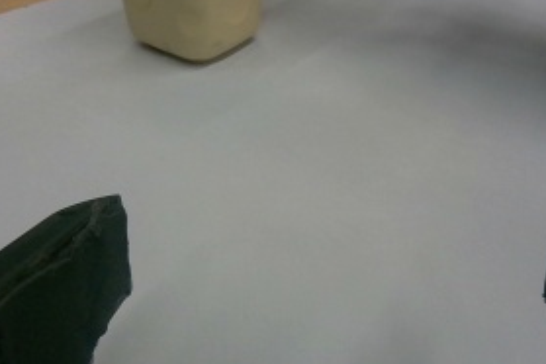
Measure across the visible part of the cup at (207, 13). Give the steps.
Real size ≈ 9.8 cm
Opposite edges: (126, 13), (259, 13)
Size in pixels = 259 - 126 = 133 px
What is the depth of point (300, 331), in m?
0.169
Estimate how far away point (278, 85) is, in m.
0.302
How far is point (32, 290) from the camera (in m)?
0.062
